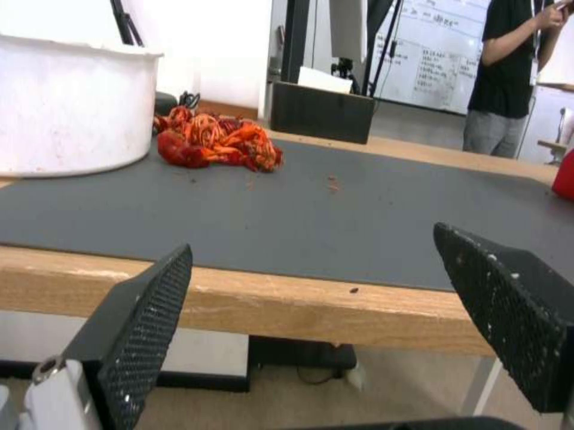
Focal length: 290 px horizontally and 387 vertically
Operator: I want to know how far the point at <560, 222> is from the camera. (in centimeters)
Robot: 38.0 centimeters
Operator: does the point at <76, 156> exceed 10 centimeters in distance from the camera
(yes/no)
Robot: Yes
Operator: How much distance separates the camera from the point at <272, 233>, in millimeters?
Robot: 232 millimeters
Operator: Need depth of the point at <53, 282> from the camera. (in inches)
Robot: 6.3 inches
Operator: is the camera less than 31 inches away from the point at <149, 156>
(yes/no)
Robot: Yes
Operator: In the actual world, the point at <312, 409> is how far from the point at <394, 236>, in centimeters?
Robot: 91.9 centimeters
